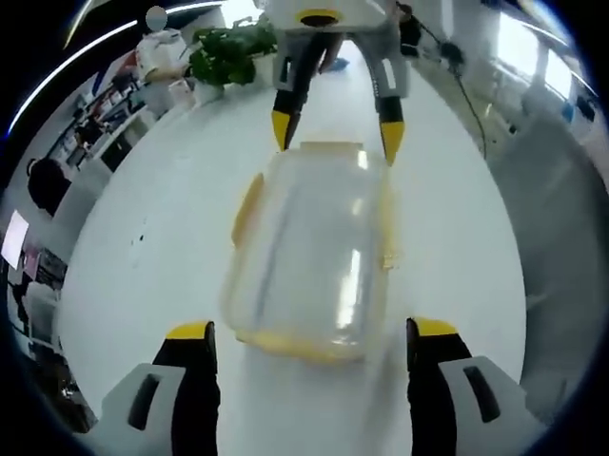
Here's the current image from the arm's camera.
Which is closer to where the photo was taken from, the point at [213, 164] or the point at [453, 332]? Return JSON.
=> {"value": "point at [453, 332]"}
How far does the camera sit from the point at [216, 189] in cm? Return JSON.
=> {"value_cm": 28.7}
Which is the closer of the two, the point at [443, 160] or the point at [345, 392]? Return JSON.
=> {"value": "point at [345, 392]"}
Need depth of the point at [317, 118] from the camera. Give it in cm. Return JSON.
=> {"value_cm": 34.8}
